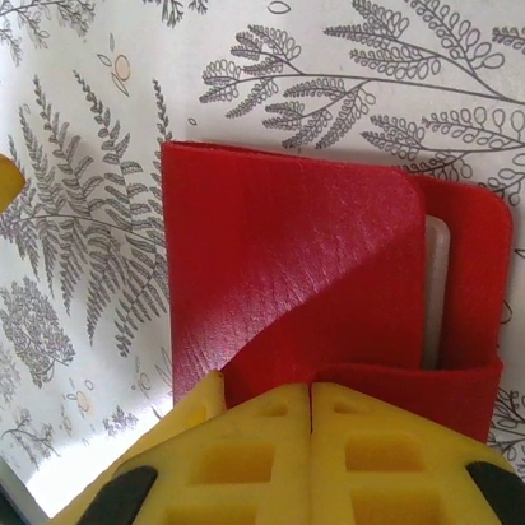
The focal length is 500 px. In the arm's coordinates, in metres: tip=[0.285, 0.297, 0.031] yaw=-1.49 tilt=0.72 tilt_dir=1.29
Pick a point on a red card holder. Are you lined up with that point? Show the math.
Red card holder: pixel (288, 269)
Where the gripper would land if it went straight down: (371, 364)
Error right in the picture ≈ -0.012 m
Error up in the picture ≈ 0.023 m
Picture right, in the arm's axes = (cos(yaw), sin(yaw)) = (cos(-1.49), sin(-1.49)) = (0.081, -0.997)
Picture up, in the arm's axes = (-sin(yaw), cos(yaw)) = (0.997, 0.081)
Move = error right × picture right + error up × picture up = -0.012 × (0.081, -0.997) + 0.023 × (0.997, 0.081) = (0.022, 0.014) m
Target = tip + move = (0.285, 0.297) + (0.022, 0.014) = (0.307, 0.311) m
Length of the move = √(0.022² + 0.014²) = 0.026 m
Lined up (within 0.02 m)? 0.026 ≥ 0.02, so no
